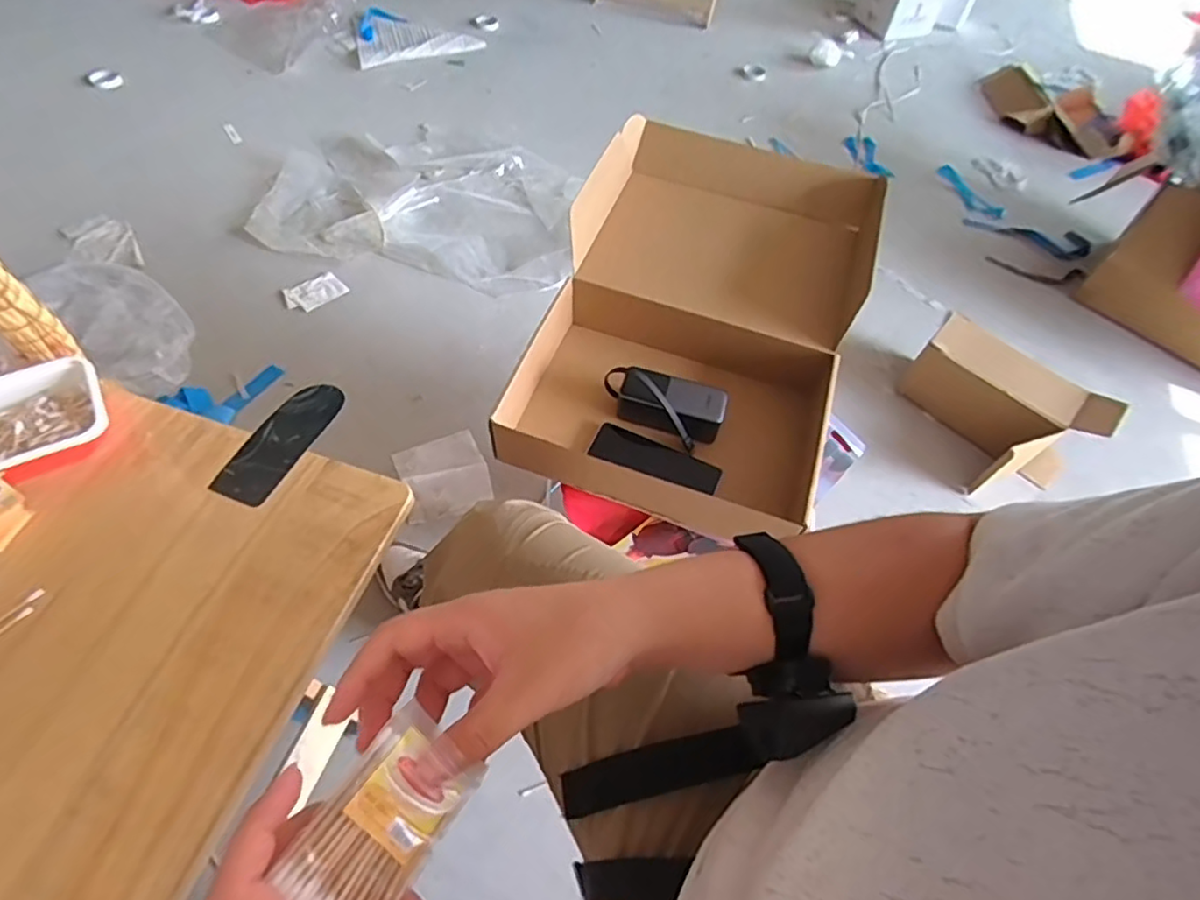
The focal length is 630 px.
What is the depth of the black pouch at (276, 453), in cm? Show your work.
Opposite edges: (328, 384), (231, 499)
True size ≈ 16.5 cm
Size in pixels = sqrt((328 - 231)^2 + (499 - 384)^2) = 150 px
Depth = focal length * true size / size in pixels = 630 * 16.5 / 150 = 69.3 cm
